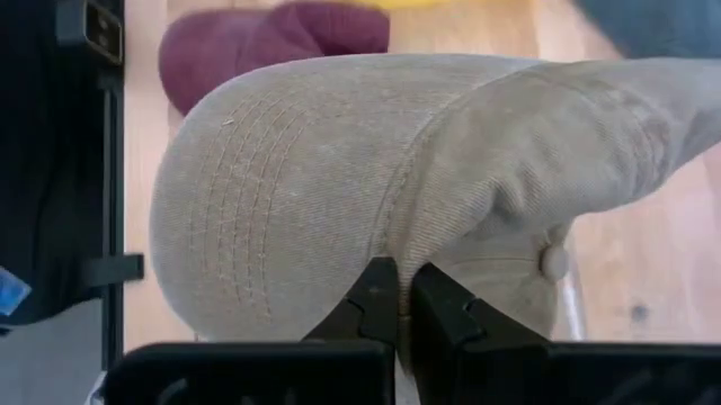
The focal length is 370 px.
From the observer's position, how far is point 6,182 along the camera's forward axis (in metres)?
0.349

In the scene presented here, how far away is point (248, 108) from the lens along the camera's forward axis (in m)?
0.123

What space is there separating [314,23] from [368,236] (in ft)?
0.870

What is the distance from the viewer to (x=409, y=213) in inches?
3.93

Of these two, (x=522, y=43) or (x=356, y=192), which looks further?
(x=522, y=43)

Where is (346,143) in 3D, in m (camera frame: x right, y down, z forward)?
(-0.005, -0.019, 0.111)

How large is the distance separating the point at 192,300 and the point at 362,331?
0.088 m

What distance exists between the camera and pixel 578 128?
0.349 feet

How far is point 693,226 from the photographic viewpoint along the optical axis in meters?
0.339

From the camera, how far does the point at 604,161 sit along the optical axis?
0.349 ft

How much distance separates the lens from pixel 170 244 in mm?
123

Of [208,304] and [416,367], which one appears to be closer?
[416,367]

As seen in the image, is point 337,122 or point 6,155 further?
point 6,155

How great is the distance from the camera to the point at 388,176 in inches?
4.11

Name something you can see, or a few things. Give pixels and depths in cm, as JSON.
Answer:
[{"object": "stitched brim", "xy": [242, 169], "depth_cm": 11.6}]

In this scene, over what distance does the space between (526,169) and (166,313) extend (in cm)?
34.2

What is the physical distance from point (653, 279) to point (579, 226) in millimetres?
82

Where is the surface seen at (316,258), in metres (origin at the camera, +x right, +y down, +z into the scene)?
(-0.014, 0.016, 0.109)
